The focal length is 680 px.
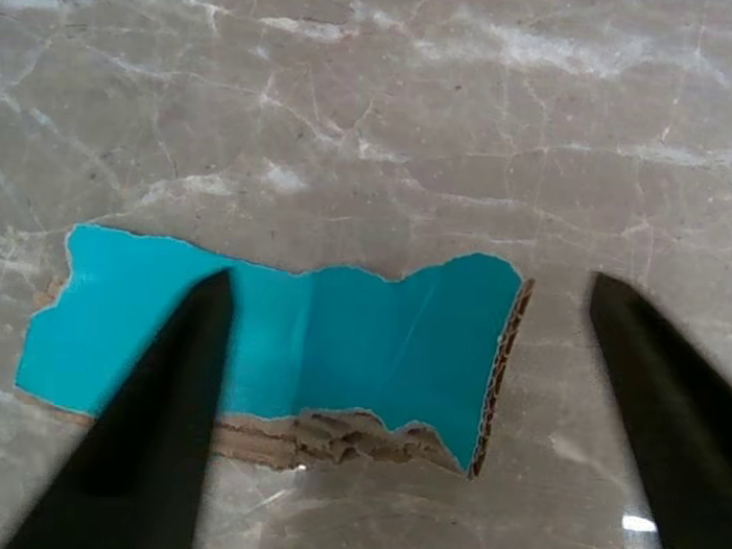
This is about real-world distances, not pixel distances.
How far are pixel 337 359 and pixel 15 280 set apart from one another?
0.08 metres

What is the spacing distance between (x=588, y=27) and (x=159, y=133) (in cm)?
10.5

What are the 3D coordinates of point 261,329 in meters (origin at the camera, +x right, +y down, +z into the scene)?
(-0.024, 0.013, 0.155)

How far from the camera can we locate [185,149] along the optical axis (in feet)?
0.54

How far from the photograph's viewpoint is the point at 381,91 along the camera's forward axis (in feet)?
0.54

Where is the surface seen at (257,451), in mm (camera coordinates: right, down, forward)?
(-25, 40, 149)

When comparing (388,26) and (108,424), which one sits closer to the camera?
(108,424)

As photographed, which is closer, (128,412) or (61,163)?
(128,412)

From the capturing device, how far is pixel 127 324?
15.7 cm

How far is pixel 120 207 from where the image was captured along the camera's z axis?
164mm

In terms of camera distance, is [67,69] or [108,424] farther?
[67,69]

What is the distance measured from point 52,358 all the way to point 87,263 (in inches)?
0.94

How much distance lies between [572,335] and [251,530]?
0.272ft

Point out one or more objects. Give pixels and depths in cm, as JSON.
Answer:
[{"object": "teal scrap", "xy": [302, 338], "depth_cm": 15.4}]

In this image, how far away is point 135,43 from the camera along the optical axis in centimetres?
17.2

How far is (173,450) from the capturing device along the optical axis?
0.272 ft

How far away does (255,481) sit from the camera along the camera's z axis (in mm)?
148

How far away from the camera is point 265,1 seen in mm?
172
